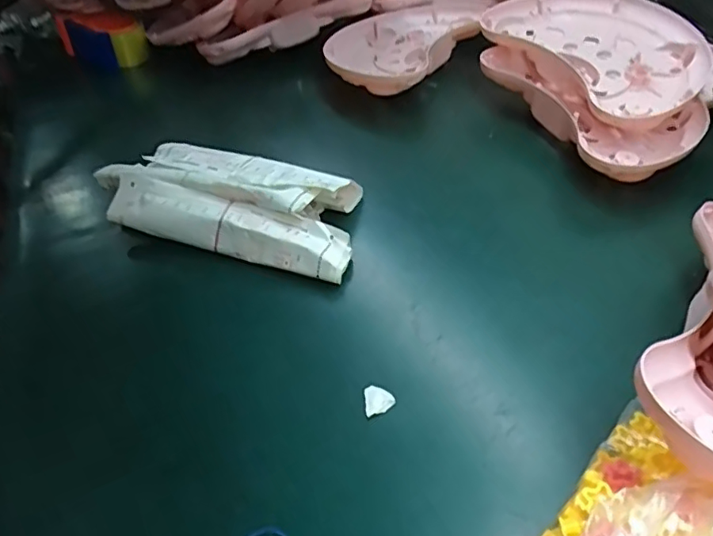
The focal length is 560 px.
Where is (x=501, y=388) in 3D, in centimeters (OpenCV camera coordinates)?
(12.8, 10.7, 49.5)

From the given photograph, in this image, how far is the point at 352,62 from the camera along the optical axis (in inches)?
39.20

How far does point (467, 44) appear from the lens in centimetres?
95.6

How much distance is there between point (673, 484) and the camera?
0.361m

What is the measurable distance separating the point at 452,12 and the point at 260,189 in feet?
1.992

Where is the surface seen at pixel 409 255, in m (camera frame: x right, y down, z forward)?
(0.059, -0.014, 0.618)

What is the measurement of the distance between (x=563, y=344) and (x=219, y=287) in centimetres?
36.2

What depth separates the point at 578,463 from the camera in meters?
0.435

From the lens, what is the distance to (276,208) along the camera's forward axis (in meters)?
0.617

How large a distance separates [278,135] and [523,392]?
2.207 feet

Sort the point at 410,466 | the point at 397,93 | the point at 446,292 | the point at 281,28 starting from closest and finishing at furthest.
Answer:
the point at 410,466 < the point at 446,292 < the point at 397,93 < the point at 281,28

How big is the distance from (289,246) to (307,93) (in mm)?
450

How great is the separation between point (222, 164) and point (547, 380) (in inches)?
18.20

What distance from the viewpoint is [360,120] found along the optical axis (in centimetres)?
90.1

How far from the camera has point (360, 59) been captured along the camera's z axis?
3.314 ft

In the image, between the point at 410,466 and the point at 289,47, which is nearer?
the point at 410,466

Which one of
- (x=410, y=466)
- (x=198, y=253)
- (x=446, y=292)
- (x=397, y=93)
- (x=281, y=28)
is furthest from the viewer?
(x=281, y=28)

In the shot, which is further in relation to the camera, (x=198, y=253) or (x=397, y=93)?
(x=397, y=93)

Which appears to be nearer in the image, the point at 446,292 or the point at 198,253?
the point at 446,292

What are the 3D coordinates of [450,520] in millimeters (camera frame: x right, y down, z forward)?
(71, 190, 418)

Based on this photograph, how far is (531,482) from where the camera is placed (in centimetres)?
42.9

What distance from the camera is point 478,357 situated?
1.719ft

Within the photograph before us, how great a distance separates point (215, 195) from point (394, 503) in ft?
1.274
